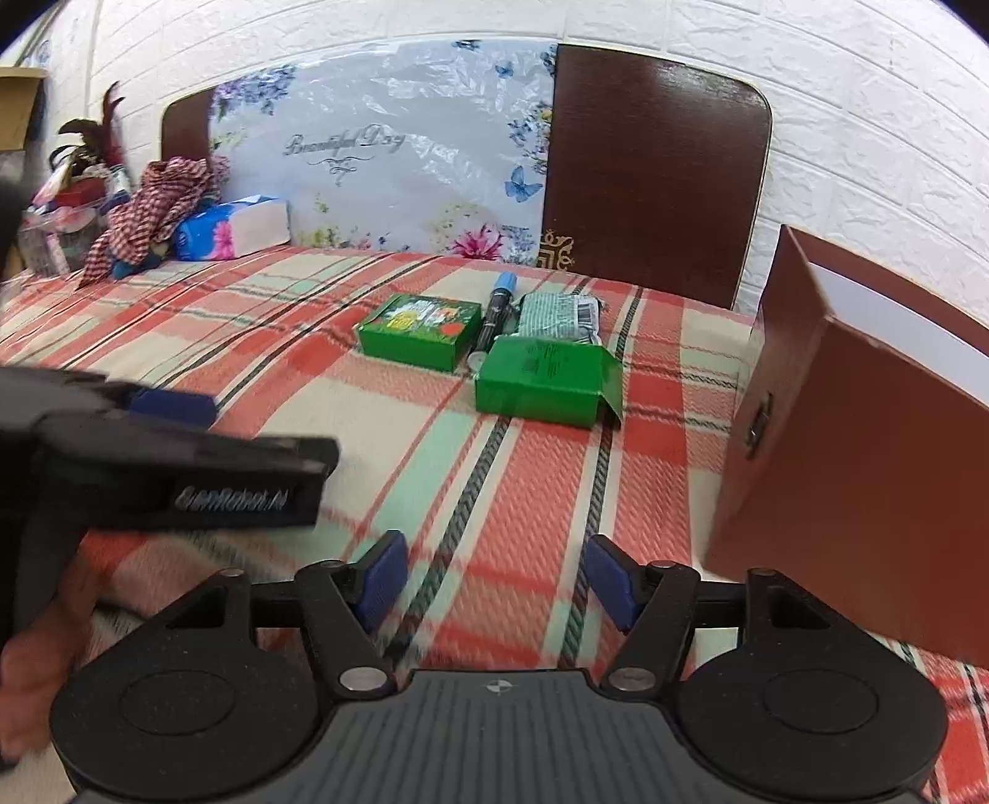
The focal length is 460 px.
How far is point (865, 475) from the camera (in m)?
0.094
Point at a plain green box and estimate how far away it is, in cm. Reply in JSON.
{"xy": [544, 378], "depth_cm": 21.6}
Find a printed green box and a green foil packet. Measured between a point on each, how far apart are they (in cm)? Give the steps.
Printed green box: pixel (421, 331), depth ≈ 25.5 cm
Green foil packet: pixel (557, 316), depth ≈ 26.9 cm
Gap across the image ≈ 8.0 cm
Depth gap = 26.9 - 25.5 = 1.4 cm
Total distance = √(gap across the image² + depth gap²) = √(8.0² + 1.4²) = 8.1 cm
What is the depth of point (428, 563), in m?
0.151
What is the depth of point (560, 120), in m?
0.354
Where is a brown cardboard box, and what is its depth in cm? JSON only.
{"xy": [866, 433], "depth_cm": 8.9}
